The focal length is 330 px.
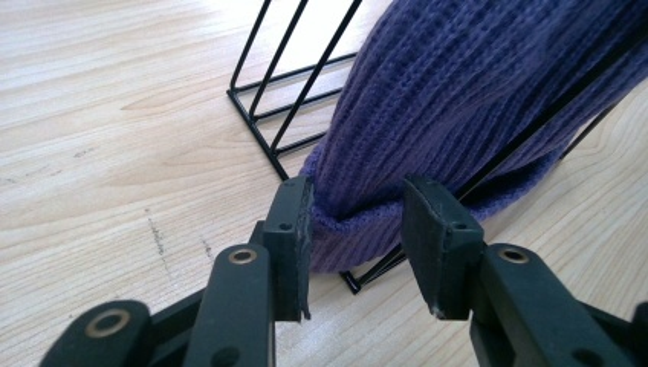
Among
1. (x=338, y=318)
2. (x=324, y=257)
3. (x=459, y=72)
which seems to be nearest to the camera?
(x=459, y=72)

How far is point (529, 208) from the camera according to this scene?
0.215 metres

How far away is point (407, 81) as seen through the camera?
9.4 centimetres

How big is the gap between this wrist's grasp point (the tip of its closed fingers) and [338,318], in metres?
0.077

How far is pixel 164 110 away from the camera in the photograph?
0.219 m

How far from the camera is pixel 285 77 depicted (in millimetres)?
249

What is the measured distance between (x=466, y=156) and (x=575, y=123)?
38 mm

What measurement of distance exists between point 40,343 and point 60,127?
126 mm

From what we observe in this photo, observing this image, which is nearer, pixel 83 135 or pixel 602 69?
pixel 602 69

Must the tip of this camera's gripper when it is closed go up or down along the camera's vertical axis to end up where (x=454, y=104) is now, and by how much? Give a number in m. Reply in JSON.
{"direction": "up", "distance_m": 0.031}

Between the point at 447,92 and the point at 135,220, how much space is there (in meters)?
0.166

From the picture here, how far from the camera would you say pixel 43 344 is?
5.59 inches

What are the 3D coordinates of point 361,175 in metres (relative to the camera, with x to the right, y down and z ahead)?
(0.013, -0.003, 0.115)

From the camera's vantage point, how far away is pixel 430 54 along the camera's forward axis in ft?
0.293

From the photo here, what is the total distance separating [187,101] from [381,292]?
0.176 m

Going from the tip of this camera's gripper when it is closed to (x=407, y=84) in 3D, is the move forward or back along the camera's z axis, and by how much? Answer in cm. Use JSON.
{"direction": "back", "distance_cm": 1.9}

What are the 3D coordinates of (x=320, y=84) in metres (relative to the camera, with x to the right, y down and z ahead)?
(-0.003, -0.075, 0.253)

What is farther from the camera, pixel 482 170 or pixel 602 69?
pixel 482 170

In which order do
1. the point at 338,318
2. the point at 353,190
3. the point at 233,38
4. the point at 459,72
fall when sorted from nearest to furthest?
the point at 459,72 < the point at 353,190 < the point at 338,318 < the point at 233,38

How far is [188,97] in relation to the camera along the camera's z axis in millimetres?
229

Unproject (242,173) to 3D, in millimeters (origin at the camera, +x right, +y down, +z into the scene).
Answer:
(-50, -6, 201)

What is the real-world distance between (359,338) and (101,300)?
12.3cm

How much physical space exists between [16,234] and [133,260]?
2.36 inches

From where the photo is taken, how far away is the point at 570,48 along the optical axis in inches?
3.76

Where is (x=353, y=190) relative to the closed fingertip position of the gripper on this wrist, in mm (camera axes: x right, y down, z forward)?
(1, -5, 6)

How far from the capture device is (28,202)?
0.175 m

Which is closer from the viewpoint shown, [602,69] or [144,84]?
[602,69]
